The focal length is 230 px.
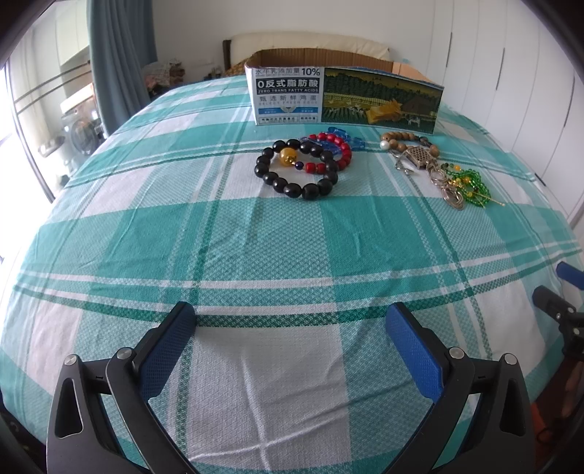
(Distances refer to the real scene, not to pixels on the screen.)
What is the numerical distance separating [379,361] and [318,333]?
0.035 meters

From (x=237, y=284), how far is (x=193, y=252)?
3.9cm

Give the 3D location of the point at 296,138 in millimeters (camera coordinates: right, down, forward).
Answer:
(8, -119, 240)

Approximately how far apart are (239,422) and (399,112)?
0.362 metres

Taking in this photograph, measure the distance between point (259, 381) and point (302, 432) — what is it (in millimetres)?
32

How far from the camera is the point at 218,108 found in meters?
0.330

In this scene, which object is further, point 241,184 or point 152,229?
point 241,184

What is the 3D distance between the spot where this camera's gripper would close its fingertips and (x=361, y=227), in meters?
0.070

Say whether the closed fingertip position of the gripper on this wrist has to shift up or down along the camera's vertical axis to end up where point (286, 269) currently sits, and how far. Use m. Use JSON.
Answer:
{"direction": "up", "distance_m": 0.018}

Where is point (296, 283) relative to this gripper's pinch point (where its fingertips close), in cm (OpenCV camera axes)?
(0.4, -1.1, -0.6)

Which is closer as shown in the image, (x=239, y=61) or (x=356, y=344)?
(x=356, y=344)

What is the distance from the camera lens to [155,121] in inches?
12.72

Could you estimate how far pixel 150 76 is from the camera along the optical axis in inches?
54.72

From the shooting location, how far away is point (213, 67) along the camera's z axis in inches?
70.45

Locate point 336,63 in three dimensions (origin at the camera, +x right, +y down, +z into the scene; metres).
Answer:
(0.093, -0.355, 0.341)

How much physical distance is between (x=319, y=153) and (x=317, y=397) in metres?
0.185

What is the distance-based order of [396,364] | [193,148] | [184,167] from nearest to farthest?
[396,364] < [184,167] < [193,148]

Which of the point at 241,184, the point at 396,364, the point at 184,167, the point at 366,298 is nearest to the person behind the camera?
the point at 396,364

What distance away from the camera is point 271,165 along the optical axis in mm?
198

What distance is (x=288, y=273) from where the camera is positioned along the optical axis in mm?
128

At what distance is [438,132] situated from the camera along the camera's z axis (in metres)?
0.291

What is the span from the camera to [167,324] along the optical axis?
8.3cm

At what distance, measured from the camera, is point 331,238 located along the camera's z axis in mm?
145

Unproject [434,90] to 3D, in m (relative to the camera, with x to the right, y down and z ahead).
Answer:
(0.203, -0.212, 0.215)

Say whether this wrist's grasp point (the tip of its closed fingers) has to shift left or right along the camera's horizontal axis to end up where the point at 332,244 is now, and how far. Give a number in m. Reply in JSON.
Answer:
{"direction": "right", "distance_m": 0.027}

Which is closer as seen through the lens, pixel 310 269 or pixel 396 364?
pixel 396 364

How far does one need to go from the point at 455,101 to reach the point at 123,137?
2.781 meters
